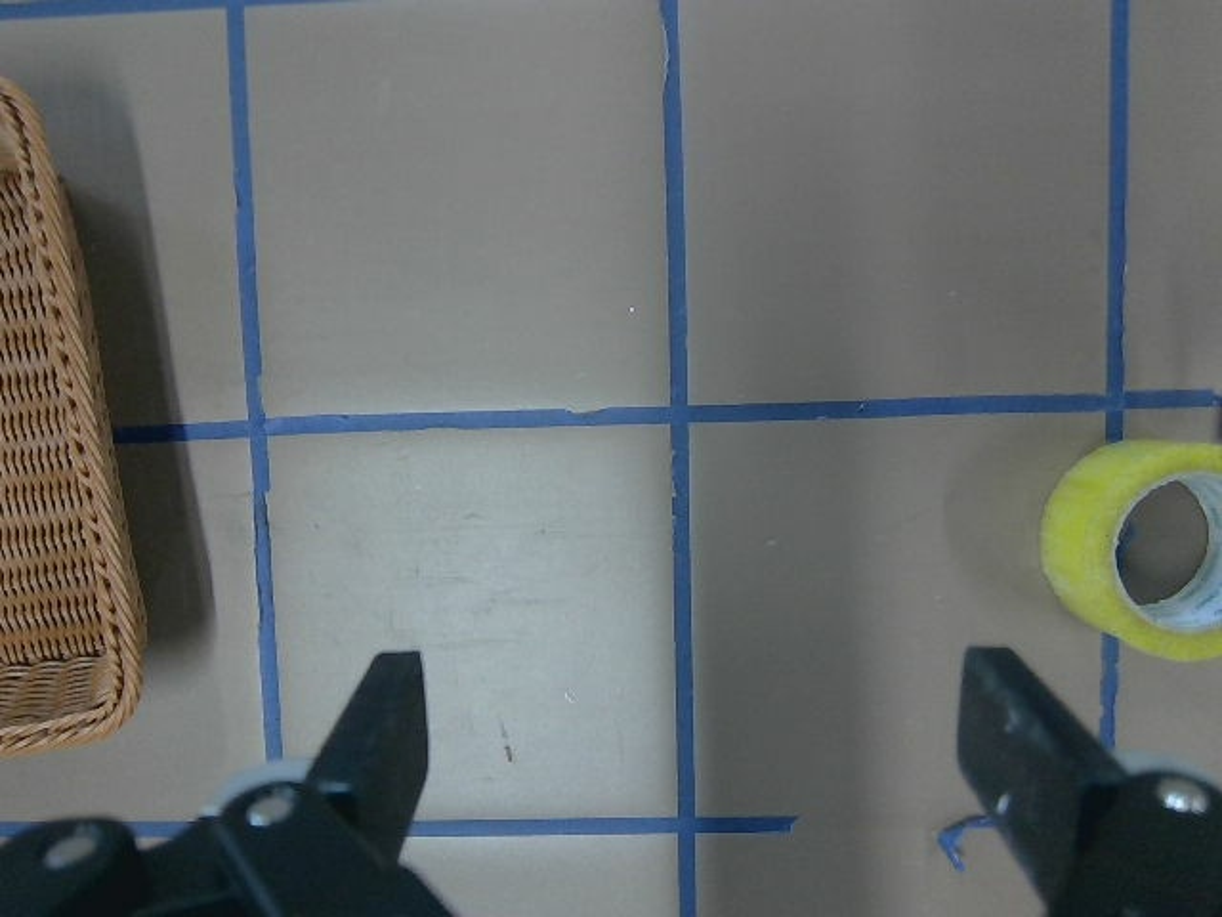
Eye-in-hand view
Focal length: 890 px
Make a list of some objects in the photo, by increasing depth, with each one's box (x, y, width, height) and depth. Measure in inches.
yellow tape roll: [1041, 439, 181, 222]; 17.9 in
brown wicker basket: [0, 80, 145, 677]; 19.7 in

